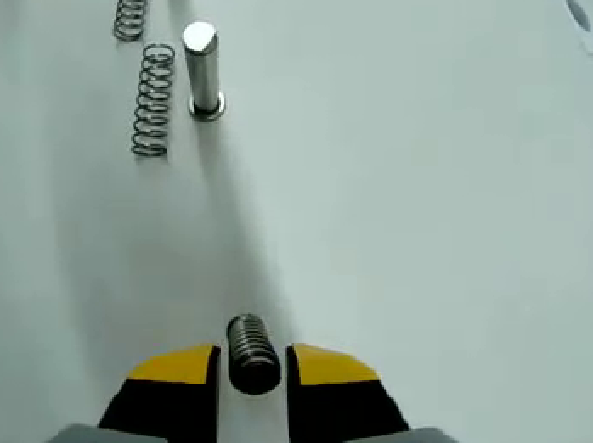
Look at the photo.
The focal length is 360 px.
How far from the camera would you say the dark grey coiled spring @ [252, 358] is?
(A) 3 inches
(B) 4 inches
Answer: B
What is the Euclidean distance between the dark grey coiled spring @ [252, 358] and the surface at [342, 89]?
(A) 3 inches
(B) 1 inch
(C) 2 inches
(D) 5 inches
Answer: D
What is the distance between the surface at [507, 297] and the surface at [515, 165], measured point to point?
(A) 7 inches
(B) 3 inches
(C) 5 inches
(D) 2 inches
Answer: B
Need depth of the surface at [515, 165] from the camera.
(A) 15 inches
(B) 8 inches
Answer: B
What's the z-distance of the surface at [342, 89] from the camera?
(A) 5 inches
(B) 7 inches
(C) 3 inches
(D) 2 inches
Answer: B
Please determine how far apart the surface at [362, 33] and the surface at [316, 221] are.
(A) 3 inches
(B) 4 inches
Answer: B
I'd like the distance from the camera to the surface at [364, 92].
(A) 7 inches
(B) 3 inches
Answer: A
